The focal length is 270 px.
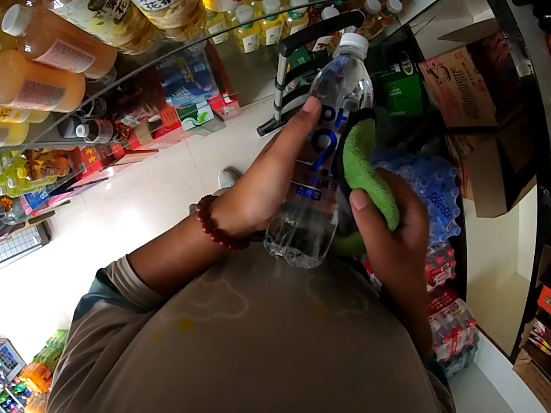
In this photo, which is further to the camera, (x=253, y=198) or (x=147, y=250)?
(x=147, y=250)

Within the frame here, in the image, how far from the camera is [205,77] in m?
0.750

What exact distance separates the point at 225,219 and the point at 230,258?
7.5 centimetres

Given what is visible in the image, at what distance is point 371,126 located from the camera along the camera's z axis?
0.228 m

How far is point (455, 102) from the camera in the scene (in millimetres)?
659

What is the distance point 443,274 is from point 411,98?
2.569ft

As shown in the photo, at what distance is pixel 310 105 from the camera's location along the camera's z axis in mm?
222

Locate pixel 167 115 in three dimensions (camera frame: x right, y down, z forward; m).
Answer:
(-0.383, -0.328, 0.873)

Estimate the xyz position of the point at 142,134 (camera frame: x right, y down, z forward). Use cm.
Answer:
(-48.3, -26.3, 87.9)

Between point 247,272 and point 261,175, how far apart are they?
0.386 feet

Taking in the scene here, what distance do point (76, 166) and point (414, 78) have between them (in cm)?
148.4

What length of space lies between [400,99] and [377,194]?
3.885 ft

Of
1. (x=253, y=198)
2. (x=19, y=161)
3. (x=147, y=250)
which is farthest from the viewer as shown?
(x=19, y=161)

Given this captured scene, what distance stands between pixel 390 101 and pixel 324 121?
1.215 metres

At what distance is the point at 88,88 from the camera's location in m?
0.499

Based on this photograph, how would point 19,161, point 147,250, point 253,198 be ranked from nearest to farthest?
point 253,198
point 147,250
point 19,161

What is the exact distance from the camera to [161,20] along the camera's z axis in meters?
0.216

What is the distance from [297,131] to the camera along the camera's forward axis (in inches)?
8.65

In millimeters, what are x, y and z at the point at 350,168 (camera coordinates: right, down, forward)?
(59, -29, 203)

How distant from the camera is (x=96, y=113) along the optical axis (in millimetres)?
545

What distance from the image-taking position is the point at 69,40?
0.186 metres

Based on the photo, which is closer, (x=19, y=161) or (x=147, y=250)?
(x=147, y=250)
